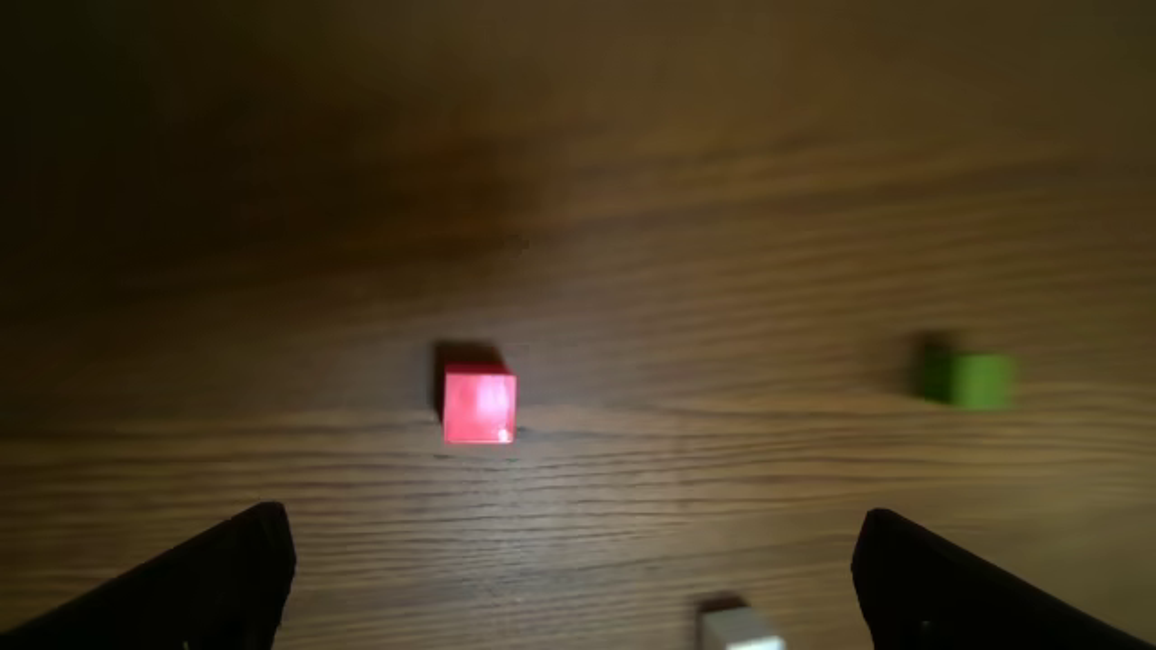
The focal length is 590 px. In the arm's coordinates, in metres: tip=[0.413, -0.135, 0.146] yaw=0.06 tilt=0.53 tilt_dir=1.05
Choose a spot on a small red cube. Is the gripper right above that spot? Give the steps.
Small red cube: pixel (479, 405)
Spot straight below the gripper: (484, 408)
Offset right in the picture ≈ -0.002 m
Offset up in the picture ≈ 0.001 m
Picture right, in the arm's axes = (cos(yaw), sin(yaw)) = (cos(0.06), sin(0.06)) = (0.998, 0.060)
Picture up, in the arm's axes = (-sin(yaw), cos(yaw)) = (-0.060, 0.998)
Move = offset right × picture right + offset up × picture up = -0.002 × (0.998, 0.060) + 0.001 × (-0.060, 0.998) = (-0.002, 0.001) m
Target = tip + move = (0.413, -0.135) + (-0.002, 0.001) = (0.411, -0.134) m
Distance to move = √((-0.002)² + 0.001²) = 0.002 m
Lined up (within 0.02 m)? 0.002 < 0.02, so yes
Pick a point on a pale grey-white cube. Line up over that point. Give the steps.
Pale grey-white cube: pixel (741, 622)
Spot straight below the gripper: (484, 408)
Offset right in the picture ≈ 0.120 m
Offset up in the picture ≈ -0.106 m
Picture right, in the arm's axes = (cos(yaw), sin(yaw)) = (cos(0.06), sin(0.06)) = (0.998, 0.060)
Picture up, in the arm's axes = (-sin(yaw), cos(yaw)) = (-0.060, 0.998)
Move = offset right × picture right + offset up × picture up = 0.120 × (0.998, 0.060) + (-0.106) × (-0.060, 0.998) = (0.126, -0.099) m
Target = tip + move = (0.413, -0.135) + (0.126, -0.099) = (0.539, -0.234) m
Distance to move = √(0.126² + (-0.099)²) = 0.160 m
Lined up already (within 0.02 m)? 0.160 ≥ 0.02, so no
